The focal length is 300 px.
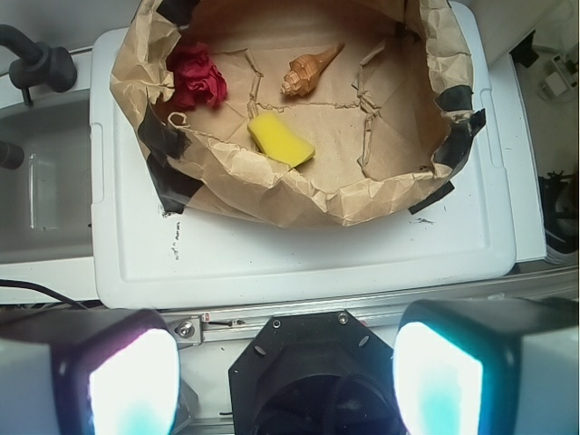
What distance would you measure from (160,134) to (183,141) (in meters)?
0.016

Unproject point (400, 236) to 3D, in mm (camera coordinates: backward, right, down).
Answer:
(-283, 119, 13)

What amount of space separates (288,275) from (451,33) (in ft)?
0.746

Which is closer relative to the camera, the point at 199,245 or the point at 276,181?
the point at 276,181

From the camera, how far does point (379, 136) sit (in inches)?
11.28

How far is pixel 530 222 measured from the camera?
283 mm

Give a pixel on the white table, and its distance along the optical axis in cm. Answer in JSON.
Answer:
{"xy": [299, 258], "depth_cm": 28.4}

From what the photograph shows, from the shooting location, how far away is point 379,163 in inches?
11.21

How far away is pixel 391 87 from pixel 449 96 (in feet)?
0.370

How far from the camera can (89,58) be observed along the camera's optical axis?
0.318 metres

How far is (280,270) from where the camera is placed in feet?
0.931

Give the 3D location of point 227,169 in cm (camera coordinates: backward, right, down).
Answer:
(-19.4, -3.1, -3.4)

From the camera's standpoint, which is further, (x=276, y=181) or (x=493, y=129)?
(x=493, y=129)

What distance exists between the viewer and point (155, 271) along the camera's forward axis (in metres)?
0.288

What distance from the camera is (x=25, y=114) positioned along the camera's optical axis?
0.328m

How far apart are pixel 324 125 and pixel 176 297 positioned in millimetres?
220

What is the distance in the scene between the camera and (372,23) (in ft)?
0.937
